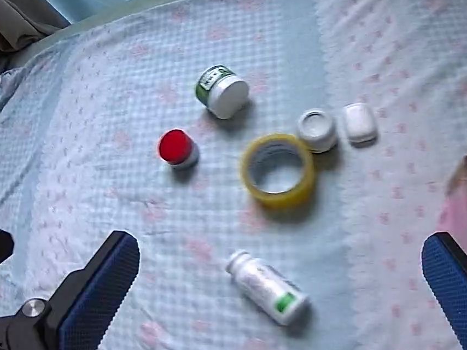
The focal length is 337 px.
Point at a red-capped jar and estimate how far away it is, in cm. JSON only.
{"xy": [178, 148], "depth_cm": 48.7}
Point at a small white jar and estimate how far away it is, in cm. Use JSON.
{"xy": [316, 129], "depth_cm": 44.4}
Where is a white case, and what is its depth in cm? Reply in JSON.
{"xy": [358, 122], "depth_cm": 46.5}
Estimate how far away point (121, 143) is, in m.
0.564
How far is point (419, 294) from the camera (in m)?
0.363
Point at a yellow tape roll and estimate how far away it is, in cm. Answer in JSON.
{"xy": [278, 178], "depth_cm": 47.3}
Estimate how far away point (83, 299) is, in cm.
7.2
